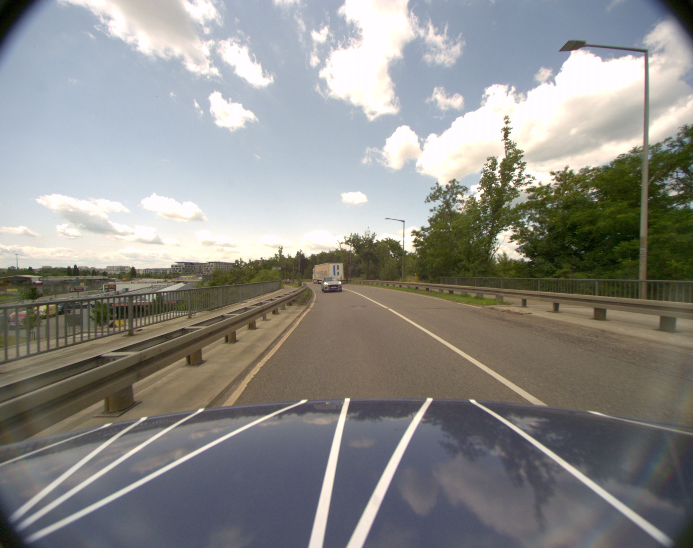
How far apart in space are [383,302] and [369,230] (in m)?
24.6

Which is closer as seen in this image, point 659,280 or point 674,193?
point 659,280

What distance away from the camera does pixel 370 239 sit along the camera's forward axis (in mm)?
36710

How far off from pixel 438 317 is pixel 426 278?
62.6 ft

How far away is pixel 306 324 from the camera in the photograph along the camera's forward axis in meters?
8.50

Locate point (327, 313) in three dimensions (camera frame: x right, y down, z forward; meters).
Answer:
(-0.92, 1.65, 11.00)

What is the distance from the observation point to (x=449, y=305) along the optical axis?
11923 mm

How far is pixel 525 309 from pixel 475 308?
1.90 m

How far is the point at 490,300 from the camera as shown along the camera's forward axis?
11203 mm

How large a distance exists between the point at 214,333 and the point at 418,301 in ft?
36.9

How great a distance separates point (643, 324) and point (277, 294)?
19511 millimetres

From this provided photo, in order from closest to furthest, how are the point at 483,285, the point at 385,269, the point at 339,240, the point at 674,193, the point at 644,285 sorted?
the point at 644,285 < the point at 674,193 < the point at 483,285 < the point at 385,269 < the point at 339,240

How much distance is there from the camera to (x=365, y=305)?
42.8 feet

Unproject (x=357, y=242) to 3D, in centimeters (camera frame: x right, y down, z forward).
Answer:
(149, -512, 3644)

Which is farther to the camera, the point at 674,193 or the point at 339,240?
the point at 339,240

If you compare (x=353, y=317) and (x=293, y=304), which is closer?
(x=353, y=317)

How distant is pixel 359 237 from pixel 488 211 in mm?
23134

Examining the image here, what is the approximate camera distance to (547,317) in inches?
303

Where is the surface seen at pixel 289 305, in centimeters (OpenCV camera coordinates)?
(-284, 141, 1179)

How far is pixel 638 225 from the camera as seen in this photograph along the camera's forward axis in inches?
377

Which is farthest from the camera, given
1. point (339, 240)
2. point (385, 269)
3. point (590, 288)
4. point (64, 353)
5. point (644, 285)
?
point (339, 240)

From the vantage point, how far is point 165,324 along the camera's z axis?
7.11 metres

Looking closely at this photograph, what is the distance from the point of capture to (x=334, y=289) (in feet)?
75.6
